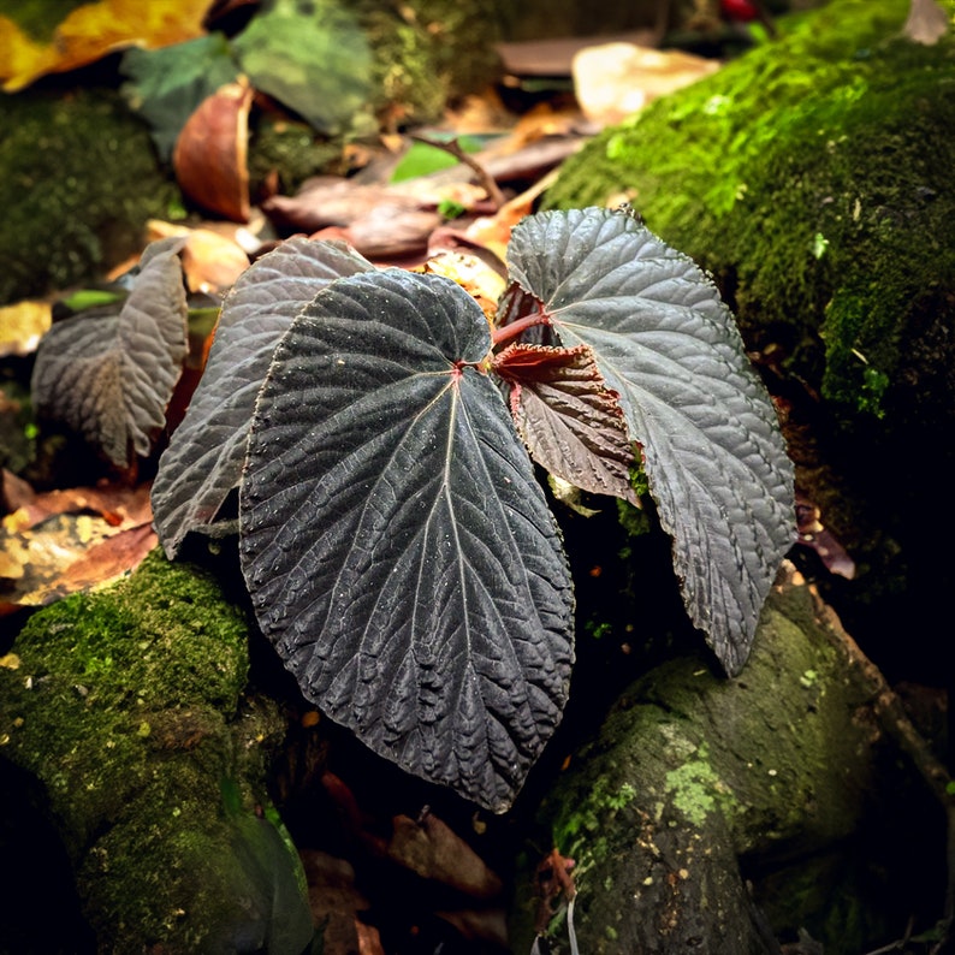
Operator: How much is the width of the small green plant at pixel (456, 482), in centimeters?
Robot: 16.1 cm
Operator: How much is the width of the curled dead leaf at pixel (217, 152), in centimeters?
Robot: 3.1 cm
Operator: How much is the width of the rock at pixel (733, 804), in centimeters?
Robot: 12.5 cm
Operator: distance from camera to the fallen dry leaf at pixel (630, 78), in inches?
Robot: 21.8 in
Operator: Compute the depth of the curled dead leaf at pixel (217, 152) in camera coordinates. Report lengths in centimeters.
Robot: 51.7 cm
